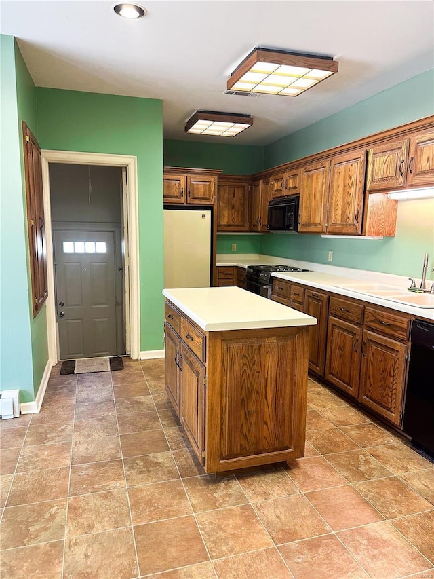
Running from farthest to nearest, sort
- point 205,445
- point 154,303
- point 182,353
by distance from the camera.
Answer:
1. point 154,303
2. point 182,353
3. point 205,445

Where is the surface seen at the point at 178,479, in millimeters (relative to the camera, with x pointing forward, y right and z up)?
(2234, -218, -1063)

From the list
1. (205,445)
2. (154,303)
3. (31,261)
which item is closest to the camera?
(205,445)

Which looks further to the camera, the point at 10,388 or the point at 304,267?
the point at 304,267

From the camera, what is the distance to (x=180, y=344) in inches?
103

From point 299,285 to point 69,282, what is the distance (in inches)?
127

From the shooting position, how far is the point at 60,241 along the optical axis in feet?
17.5

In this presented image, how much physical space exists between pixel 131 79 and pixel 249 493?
10.8ft

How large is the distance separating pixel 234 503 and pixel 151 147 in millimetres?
3326

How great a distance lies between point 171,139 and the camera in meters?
5.71

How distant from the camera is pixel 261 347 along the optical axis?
2141mm

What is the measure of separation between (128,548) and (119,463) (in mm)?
676

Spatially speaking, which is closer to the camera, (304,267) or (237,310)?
(237,310)

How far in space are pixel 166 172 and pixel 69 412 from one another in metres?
3.08

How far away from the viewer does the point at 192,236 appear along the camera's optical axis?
502 cm

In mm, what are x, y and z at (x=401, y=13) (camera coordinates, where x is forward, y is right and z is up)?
(2330, 1079, 1608)

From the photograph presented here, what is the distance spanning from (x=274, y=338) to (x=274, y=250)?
386cm

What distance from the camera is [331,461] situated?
2.43 metres

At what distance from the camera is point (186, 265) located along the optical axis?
197 inches

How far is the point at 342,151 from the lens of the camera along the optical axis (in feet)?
12.0

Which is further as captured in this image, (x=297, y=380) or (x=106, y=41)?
(x=106, y=41)

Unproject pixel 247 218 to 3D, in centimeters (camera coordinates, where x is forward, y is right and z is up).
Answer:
(588, 44, 104)

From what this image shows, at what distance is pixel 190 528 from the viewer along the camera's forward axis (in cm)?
187
